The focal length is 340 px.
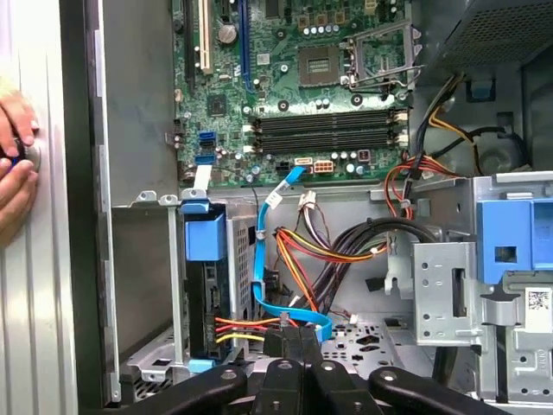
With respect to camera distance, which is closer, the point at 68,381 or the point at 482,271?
the point at 482,271

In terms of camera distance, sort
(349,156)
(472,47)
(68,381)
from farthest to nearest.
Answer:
(68,381)
(349,156)
(472,47)

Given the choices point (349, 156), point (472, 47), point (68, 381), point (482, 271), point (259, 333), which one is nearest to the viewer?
point (482, 271)

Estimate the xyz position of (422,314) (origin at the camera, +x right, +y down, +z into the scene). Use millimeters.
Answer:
(86, 60, 201)

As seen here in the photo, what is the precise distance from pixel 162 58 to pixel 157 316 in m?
0.266

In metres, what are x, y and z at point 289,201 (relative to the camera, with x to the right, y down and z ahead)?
(0.014, -0.011, 0.371)

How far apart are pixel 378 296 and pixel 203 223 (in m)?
0.224

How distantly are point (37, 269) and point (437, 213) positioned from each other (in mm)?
466

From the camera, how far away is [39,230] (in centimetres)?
43.0

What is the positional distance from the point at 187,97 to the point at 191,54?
0.147 feet

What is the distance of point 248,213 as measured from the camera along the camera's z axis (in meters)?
0.293

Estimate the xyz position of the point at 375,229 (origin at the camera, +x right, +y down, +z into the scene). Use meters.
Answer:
(0.089, 0.016, 0.307)

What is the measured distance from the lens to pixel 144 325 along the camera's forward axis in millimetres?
297

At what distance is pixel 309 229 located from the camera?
0.339m

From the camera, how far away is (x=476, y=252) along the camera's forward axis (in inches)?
7.69

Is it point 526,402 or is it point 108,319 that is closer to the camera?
point 526,402

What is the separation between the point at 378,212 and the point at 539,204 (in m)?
0.179

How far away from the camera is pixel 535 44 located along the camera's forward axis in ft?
0.869

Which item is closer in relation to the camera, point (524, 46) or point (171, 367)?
point (171, 367)

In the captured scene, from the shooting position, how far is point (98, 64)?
0.225 meters

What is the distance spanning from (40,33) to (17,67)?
52 millimetres

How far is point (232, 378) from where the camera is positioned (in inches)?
4.03

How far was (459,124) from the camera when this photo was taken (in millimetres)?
341
